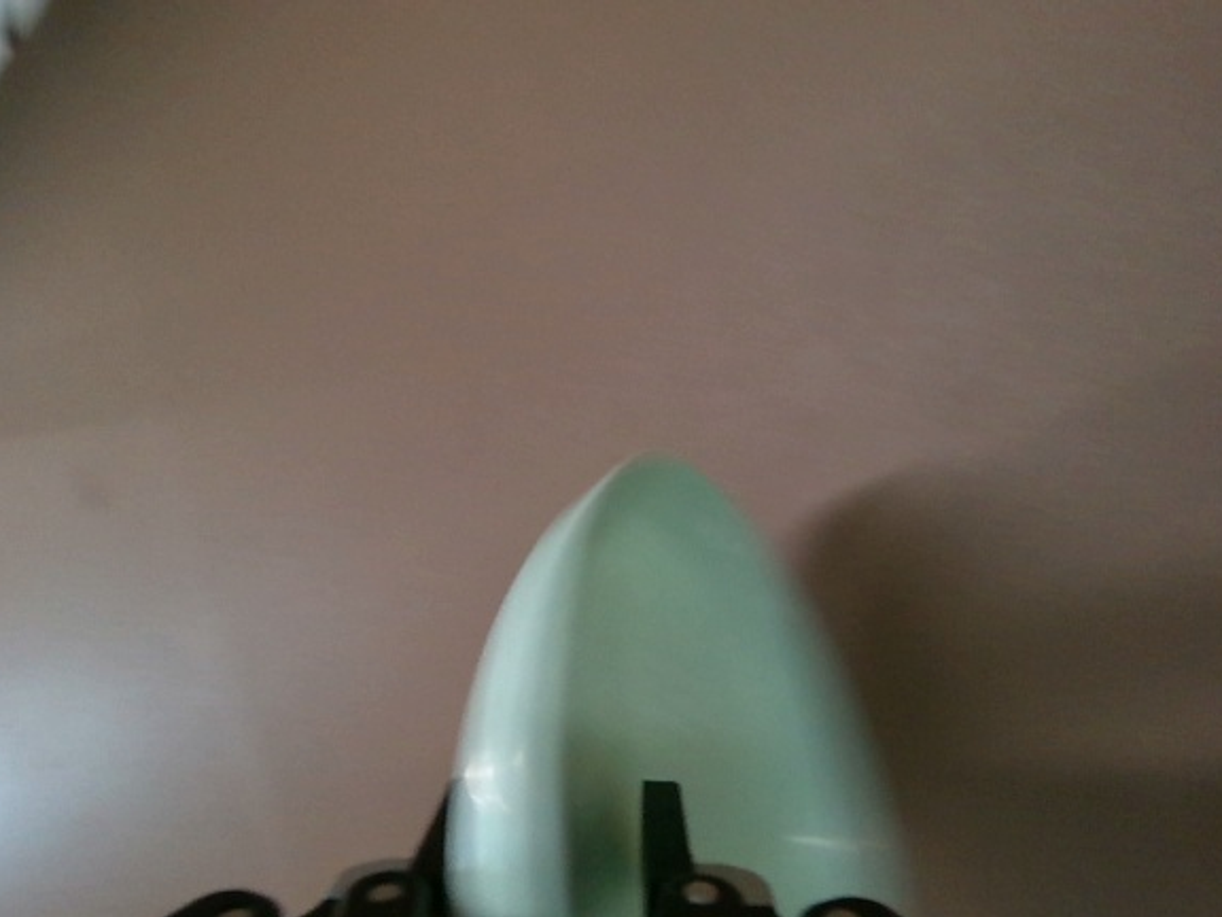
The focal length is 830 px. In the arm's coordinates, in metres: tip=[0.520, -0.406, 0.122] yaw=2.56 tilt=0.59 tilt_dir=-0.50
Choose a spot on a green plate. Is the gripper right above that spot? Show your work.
Green plate: at (658, 703)
Spot straight below the gripper: (658, 758)
Offset right in the image ≈ -0.001 m
Offset up in the image ≈ 0.012 m
Image right, in the arm's axes = (cos(yaw), sin(yaw)) = (cos(2.56), sin(2.56)) = (-0.836, 0.549)
Image up, in the arm's axes = (-sin(yaw), cos(yaw)) = (-0.549, -0.836)
Move = offset right × image right + offset up × image up = -0.001 × (-0.836, 0.549) + 0.012 × (-0.549, -0.836) = (-0.006, -0.011) m
Goal = tip + move = (0.520, -0.406) + (-0.006, -0.011) = (0.514, -0.417) m
Length of the move = √((-0.006)² + (-0.011)²) = 0.013 m
Lined up (within 0.02 m)? 0.013 < 0.02, so yes
